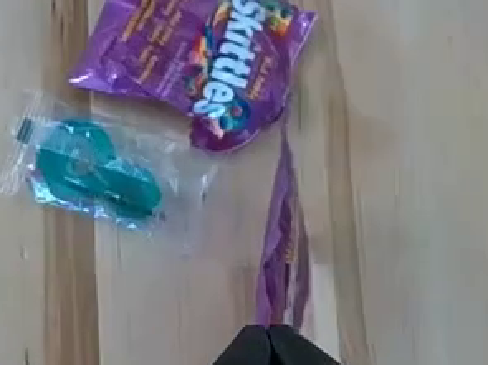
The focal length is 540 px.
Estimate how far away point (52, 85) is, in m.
0.190
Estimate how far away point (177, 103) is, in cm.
18.9
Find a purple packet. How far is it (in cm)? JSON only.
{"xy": [293, 281], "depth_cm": 20.0}
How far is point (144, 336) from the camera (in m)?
0.188
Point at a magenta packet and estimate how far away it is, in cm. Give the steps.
Location: (197, 38)
Endpoints: (106, 2), (288, 93)
Size in the image = √((288 - 106)² + (93 - 2)²) = 203 px
Physical size ≈ 7.3 cm
Distance = focal length · physical size / size in the image = 540 · 7.3 / 203 = 19.4 cm
